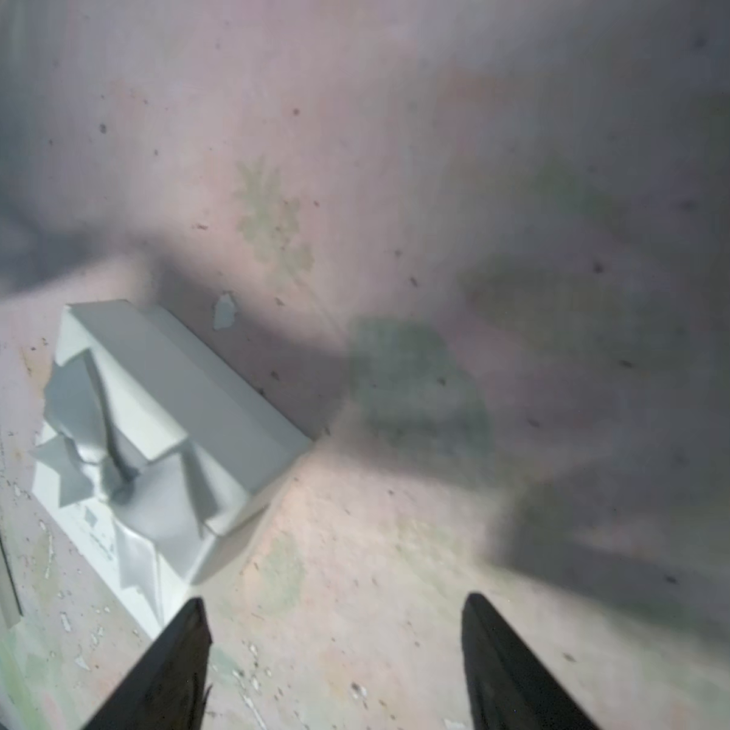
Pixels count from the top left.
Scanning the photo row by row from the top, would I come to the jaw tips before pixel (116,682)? yes
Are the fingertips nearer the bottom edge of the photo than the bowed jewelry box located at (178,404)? yes
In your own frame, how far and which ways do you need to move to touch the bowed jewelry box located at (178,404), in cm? left by 3.8 cm, up by 3.5 cm, forward by 2.8 cm
